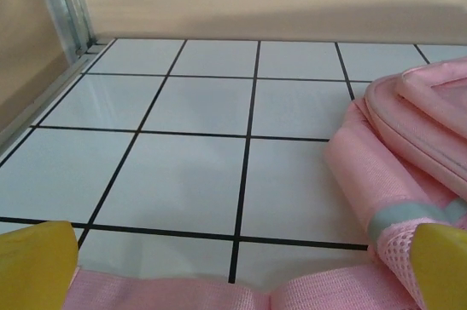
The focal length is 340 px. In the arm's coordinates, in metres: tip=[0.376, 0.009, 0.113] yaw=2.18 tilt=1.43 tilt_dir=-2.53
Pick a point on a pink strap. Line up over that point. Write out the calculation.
Pink strap: pixel (180, 300)
Where the gripper would land: below the picture
Offset right in the picture ~ -0.033 m
Offset up in the picture ~ 0.034 m
Picture right, in the arm's axes = (cos(yaw), sin(yaw)) = (cos(2.18), sin(2.18)) = (-0.572, 0.820)
Picture up, in the arm's axes = (-sin(yaw), cos(yaw)) = (-0.820, -0.572)
Move = offset right * picture right + offset up * picture up = -0.033 * (-0.572, 0.820) + 0.034 * (-0.820, -0.572) = (-0.009, -0.047) m
New position = tip + move = (0.376, 0.009) + (-0.009, -0.047) = (0.367, -0.038) m
Distance to move = sqrt((-0.009)**2 + (-0.047)**2) = 0.048 m
Lined up already (within 0.02 m)? 0.048 >= 0.02, so no
